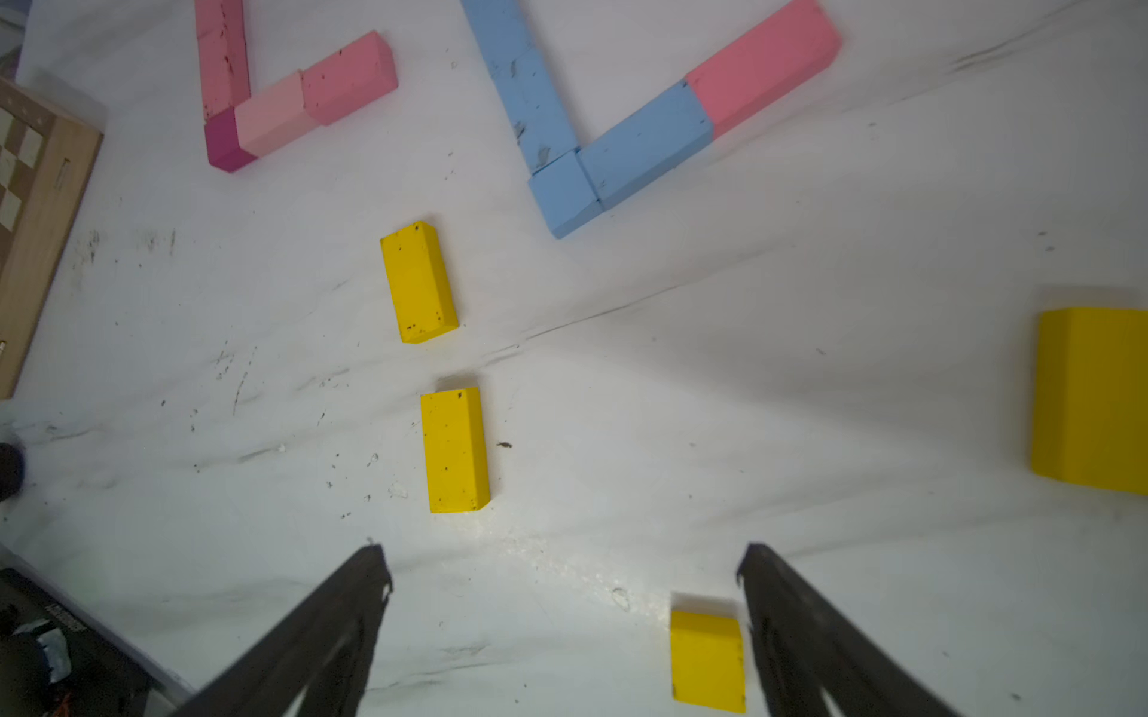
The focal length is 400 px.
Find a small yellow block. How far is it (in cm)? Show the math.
Location: (452, 439)
Endpoints: (425, 453), (485, 448)
Size in the image = sqrt((485 - 425)^2 + (453 - 448)^2) = 60 px
Real size ≈ 3.3 cm
Distance = focal length * real size / size in the image = 400 * 3.3 / 60 = 22.0 cm
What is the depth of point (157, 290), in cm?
31.0
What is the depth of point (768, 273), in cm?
19.1
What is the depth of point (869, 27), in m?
0.18
